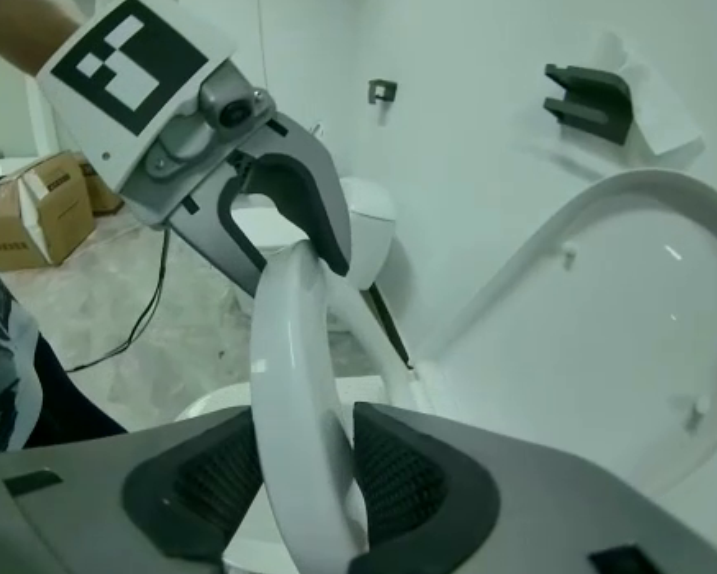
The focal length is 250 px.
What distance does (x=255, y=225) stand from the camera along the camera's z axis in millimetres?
898

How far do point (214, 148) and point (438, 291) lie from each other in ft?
2.87

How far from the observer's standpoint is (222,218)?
0.398ft

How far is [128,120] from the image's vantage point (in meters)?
0.06

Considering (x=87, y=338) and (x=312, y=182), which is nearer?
(x=312, y=182)

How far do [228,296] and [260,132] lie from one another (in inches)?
46.41

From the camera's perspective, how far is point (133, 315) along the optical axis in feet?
2.84

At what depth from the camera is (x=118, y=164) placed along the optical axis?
2.59 inches

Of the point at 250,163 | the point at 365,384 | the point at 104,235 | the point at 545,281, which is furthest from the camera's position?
the point at 104,235

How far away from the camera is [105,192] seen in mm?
1264

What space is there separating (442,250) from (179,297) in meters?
1.20

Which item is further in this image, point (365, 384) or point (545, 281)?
point (365, 384)

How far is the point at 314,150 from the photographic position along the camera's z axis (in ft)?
0.48

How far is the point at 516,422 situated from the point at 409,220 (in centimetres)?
88.9

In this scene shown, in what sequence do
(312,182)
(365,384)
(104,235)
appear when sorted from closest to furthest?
(312,182) → (365,384) → (104,235)

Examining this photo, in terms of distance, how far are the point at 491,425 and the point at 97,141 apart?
54.6 cm

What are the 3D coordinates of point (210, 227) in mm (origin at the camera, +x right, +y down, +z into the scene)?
(-79, -33, 118)

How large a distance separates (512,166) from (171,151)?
730 mm

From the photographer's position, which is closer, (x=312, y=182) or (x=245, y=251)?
(x=245, y=251)

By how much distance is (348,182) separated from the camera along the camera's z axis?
3.076 ft

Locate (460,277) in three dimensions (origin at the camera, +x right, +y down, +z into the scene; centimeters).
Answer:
(32.7, -2.8, 79.3)

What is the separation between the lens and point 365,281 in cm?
95.3

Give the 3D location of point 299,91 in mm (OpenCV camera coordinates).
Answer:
(-431, -1641, 1716)
